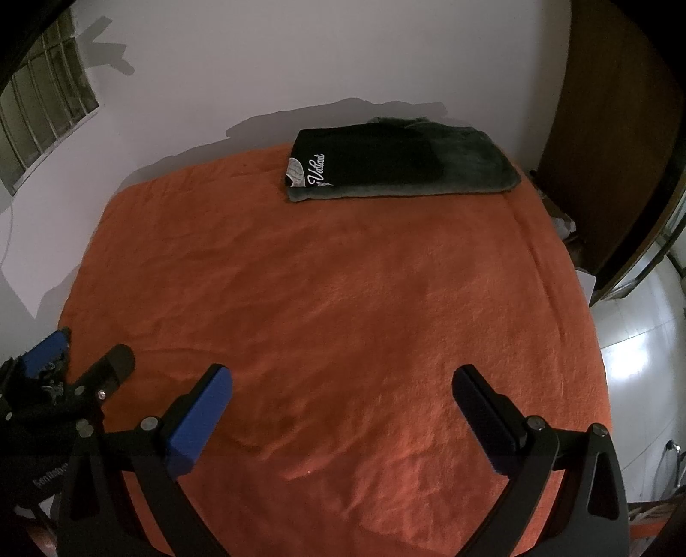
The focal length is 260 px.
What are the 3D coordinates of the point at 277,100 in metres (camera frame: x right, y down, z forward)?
(-0.243, -0.686, 0.766)

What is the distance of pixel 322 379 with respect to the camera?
0.36 m

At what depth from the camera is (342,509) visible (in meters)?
0.25

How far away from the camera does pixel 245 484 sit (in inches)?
10.87

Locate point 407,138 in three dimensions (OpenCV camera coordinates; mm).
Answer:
(163, -386, 588)

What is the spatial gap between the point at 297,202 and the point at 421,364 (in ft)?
1.39

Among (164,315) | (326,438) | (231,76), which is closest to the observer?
(326,438)

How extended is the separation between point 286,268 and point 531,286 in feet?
1.52

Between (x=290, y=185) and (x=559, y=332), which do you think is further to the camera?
(x=290, y=185)

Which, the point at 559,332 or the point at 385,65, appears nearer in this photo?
the point at 559,332

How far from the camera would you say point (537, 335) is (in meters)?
0.36

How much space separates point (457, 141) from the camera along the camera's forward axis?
0.57m

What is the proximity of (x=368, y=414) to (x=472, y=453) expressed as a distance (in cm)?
16.0

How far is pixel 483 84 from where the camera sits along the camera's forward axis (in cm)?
70.5

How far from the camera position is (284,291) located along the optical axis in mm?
448

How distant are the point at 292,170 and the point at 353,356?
0.43 meters

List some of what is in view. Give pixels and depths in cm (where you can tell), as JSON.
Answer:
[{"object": "folded black shirt", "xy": [368, 158], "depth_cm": 55.6}, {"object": "white wall", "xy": [300, 64], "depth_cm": 65.1}, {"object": "folded grey garment", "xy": [471, 163], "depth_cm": 54.0}, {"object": "brown door", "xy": [617, 128]}, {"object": "barred window", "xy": [43, 115]}]

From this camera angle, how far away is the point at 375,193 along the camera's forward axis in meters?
0.54
